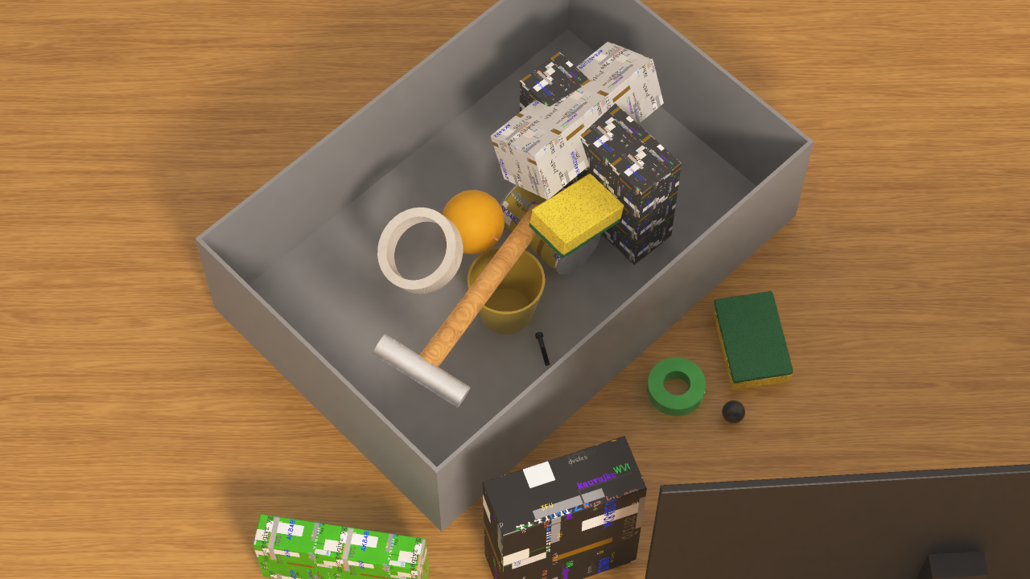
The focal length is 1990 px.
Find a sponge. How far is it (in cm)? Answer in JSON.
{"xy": [576, 215], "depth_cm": 231.3}
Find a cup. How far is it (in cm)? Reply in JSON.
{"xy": [510, 293], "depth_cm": 240.8}
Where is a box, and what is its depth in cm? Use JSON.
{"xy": [566, 515], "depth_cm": 205.3}
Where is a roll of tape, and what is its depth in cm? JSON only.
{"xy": [392, 241], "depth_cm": 232.7}
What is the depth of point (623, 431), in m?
2.329
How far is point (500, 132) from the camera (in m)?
2.325
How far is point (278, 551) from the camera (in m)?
2.162
